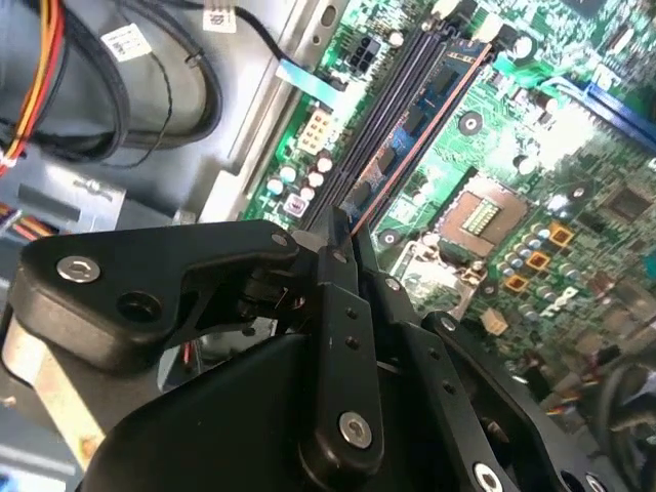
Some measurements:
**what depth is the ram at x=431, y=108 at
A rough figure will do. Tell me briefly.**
The distance between the lens and the ram at x=431, y=108 is 14 cm.

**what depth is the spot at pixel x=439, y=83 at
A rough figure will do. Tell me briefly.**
The distance between the lens and the spot at pixel x=439, y=83 is 14 cm.

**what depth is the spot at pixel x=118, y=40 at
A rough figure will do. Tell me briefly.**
The distance between the lens and the spot at pixel x=118, y=40 is 19 cm.

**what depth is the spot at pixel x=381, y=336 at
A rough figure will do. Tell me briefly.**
The distance between the lens and the spot at pixel x=381, y=336 is 10 cm.

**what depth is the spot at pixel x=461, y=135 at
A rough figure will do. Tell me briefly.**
The distance between the lens and the spot at pixel x=461, y=135 is 20 cm.

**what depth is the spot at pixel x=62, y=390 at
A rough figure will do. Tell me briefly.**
The distance between the lens and the spot at pixel x=62, y=390 is 6 cm.

